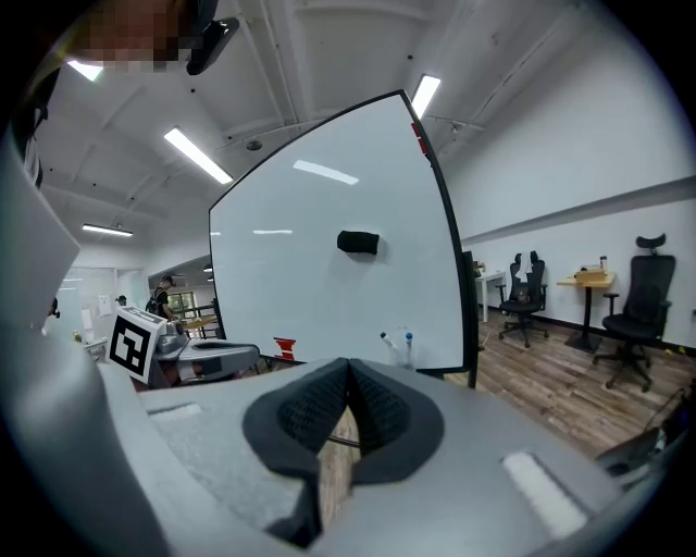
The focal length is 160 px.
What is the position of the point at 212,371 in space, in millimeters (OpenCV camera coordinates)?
(-167, 113, 149)

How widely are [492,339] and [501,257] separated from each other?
4.732 ft

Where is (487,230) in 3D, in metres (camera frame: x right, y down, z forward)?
(2.415, -0.853, 2.315)

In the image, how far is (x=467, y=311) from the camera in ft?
1.202

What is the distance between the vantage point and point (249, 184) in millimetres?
645

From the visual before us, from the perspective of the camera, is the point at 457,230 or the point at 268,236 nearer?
the point at 457,230

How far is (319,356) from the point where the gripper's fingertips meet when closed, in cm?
51.8

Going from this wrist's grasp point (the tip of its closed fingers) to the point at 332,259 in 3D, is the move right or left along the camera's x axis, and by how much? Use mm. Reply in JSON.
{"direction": "left", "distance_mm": 48}

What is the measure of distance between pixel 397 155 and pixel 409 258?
0.997ft

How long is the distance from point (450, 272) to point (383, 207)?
25.1cm

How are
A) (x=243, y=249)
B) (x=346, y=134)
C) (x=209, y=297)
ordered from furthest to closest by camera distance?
(x=209, y=297)
(x=243, y=249)
(x=346, y=134)

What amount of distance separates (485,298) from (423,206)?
2.807 meters

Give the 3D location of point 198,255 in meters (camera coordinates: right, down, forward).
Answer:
(-3.679, -0.575, 3.137)

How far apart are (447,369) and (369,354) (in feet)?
0.775

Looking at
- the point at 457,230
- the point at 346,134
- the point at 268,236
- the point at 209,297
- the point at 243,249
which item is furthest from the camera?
the point at 209,297

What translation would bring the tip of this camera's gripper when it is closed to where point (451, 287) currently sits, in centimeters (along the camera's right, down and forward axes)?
(26.9, -3.0, 27.5)

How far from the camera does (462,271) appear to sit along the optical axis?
36.5 centimetres

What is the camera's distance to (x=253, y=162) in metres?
2.387

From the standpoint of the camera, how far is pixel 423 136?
36.0 cm

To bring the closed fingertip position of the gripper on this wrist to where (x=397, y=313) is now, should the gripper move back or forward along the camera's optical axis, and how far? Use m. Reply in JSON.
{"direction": "forward", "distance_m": 0.335}

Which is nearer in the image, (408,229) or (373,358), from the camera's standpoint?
(408,229)

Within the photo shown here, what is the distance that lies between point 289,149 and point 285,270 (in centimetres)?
49.3

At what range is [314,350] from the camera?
0.566 metres

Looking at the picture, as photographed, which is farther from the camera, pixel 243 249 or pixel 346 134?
pixel 243 249

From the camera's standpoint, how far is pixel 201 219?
9.600 feet

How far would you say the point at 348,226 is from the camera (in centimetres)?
47.5

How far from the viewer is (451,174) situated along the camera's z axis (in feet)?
9.018
